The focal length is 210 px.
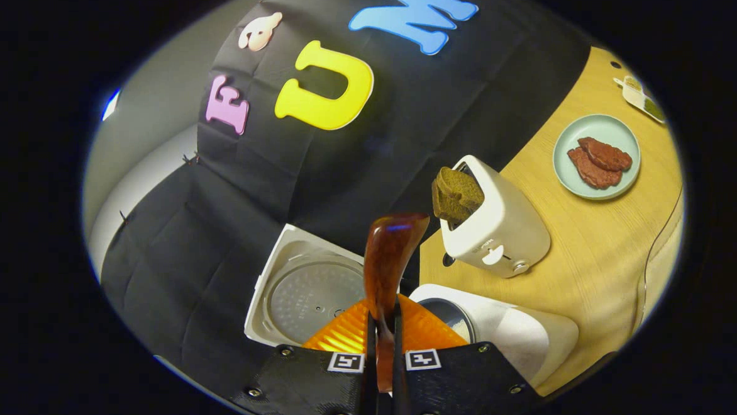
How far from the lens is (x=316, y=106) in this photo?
59.0 centimetres

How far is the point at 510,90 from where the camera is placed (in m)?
0.378

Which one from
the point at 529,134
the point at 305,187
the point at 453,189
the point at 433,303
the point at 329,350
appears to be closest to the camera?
the point at 329,350

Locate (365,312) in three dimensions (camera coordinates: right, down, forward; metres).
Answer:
(-0.003, 0.073, 0.109)

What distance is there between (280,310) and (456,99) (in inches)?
27.33

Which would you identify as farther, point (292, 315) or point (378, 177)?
point (378, 177)

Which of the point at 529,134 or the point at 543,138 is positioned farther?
the point at 529,134

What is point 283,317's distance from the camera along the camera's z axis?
24.8cm

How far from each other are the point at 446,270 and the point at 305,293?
1.287ft

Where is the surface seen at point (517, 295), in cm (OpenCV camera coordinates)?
(26.1, 17.8, 25.2)

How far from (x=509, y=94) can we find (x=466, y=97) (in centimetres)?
14.2

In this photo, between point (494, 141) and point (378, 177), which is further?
point (378, 177)

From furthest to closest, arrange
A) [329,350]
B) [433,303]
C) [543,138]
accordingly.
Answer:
[543,138] > [433,303] > [329,350]

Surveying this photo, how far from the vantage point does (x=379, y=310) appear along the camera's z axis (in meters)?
0.100

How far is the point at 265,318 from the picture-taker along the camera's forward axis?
0.752 ft

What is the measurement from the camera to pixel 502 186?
27.8cm

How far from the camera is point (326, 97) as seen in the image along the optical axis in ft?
1.860

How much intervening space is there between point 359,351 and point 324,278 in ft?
0.756

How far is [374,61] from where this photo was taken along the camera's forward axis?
455 mm

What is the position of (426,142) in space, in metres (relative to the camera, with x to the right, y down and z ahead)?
(0.180, -0.232, 0.585)

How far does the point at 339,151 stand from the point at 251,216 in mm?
628

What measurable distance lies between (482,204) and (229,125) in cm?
110.4

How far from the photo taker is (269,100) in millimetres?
622
